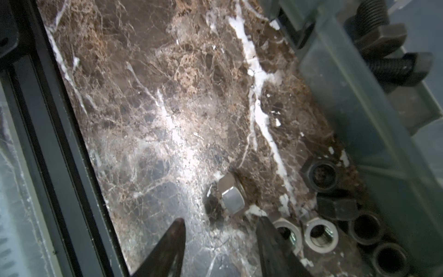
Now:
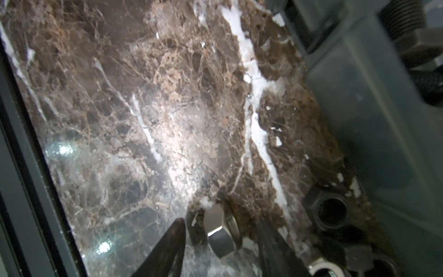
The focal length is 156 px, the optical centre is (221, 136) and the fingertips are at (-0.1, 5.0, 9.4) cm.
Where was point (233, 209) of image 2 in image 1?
[241, 181]
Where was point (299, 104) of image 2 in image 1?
[294, 91]
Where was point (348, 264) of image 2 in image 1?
[337, 215]
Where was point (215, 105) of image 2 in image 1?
[225, 95]
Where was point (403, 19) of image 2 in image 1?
[372, 19]
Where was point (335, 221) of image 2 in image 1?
[327, 185]
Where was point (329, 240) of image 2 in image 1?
[322, 200]
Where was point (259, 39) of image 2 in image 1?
[260, 41]
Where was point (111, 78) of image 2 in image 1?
[140, 77]
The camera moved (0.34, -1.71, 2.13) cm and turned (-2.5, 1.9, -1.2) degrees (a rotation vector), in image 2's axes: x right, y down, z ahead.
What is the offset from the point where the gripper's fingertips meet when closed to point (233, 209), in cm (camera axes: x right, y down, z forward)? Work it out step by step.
In image 1: (241, 181)
Lens distortion: small
With the camera's turn undone = (241, 181) rotated by (2.5, -1.9, 1.2) degrees = (235, 174)
Parallax in y = 174 - 209 = -35 px
Pixels from centre = 174 - 136 = 38 px
Depth = (focal length * move down - pixels from centre * move ahead) / parallax = (156 * (-1.71) - 38 * 2.13) / (-35) = (-266.76 - 80.94) / (-35) = -347.7 / (-35) = 9.9 cm
Right of the camera ~ 0.8 cm
Down from the camera ~ 4.4 cm
Offset = (right, down, depth) - fingertips = (0.8, 4.4, 9.9) - (-0.1, 5.0, 9.4) = (0.9, -0.6, 0.5) cm
Between the fingers? maybe
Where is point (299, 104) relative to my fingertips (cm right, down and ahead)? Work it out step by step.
In image 1: (294, 91)
Lens distortion: small
With the camera's turn undone = (294, 91) rotated by (2.5, -1.9, 1.2) degrees = (290, 86)
Parallax in y = 86 - 104 = -18 px
Pixels from centre = 86 - 136 = -50 px
Depth = (focal length * move down - pixels from centre * move ahead) / parallax = (156 * (-1.71) - (-50) * 2.13) / (-18) = (-266.76 - (-106.5)) / (-18) = -160.26 / (-18) = 8.9 cm
Right of the camera = (x - centre x) * depth / focal length = (299 - 221) * 8.9 / 156 = 4.5 cm
Down from the camera = (y - centre y) * depth / focal length = (104 - 136) * 8.9 / 156 = -1.8 cm
Offset = (right, down, depth) - fingertips = (4.5, -1.8, 8.9) - (-0.1, 5.0, 9.4) = (4.6, -6.8, -0.5) cm
Between the fingers? no
